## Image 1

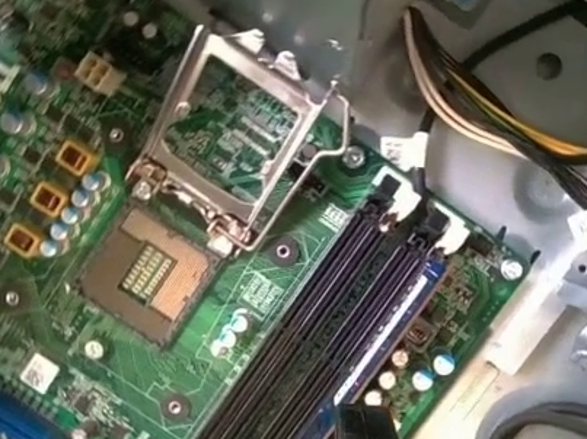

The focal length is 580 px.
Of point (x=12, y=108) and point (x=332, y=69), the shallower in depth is point (x=332, y=69).
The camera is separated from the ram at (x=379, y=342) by 20.7 centimetres.
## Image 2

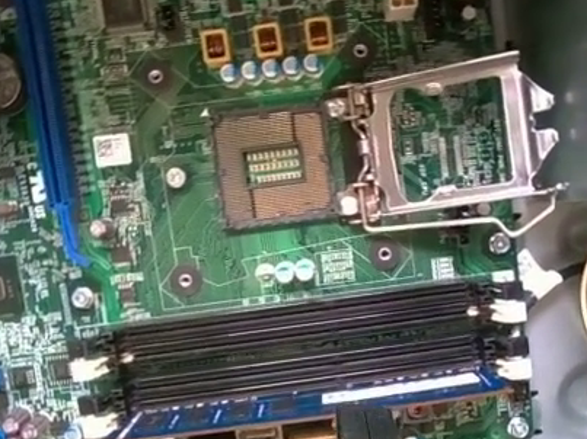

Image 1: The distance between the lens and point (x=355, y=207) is 21.1 centimetres.
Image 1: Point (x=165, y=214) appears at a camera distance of 21.7 centimetres.
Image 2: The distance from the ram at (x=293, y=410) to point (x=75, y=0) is 16.5 centimetres.
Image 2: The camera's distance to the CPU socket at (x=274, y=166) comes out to 21.4 centimetres.
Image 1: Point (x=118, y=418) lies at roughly 22.3 centimetres from the camera.
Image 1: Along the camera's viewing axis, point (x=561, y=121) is 21.6 centimetres out.
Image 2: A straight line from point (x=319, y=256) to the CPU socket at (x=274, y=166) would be 3.7 centimetres long.
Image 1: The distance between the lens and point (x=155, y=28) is 20.5 centimetres.
